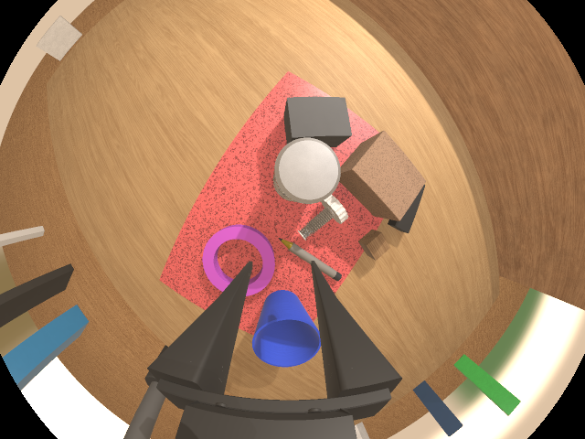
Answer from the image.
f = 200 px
Please report the distance between the lens and the box seen at (382,177).
Options: 34.6 centimeters | 24.0 centimeters
24.0 centimeters

How far are the bolt seen at (325,216) and the box seen at (382,177) from each other?
Options: 15.3 centimeters | 9.7 centimeters | 38.1 centimeters | 24.1 centimeters
9.7 centimeters

Tell me how far into the scene the marker seen at (309,257) sits, measured from the camera.
Options: 14.4 centimeters | 140.1 centimeters | 65.7 centimeters | 30.8 centimeters
30.8 centimeters

The block seen at (317,119) or the bolt seen at (325,216): which one is nearer the camera?
Options: the bolt | the block
the block

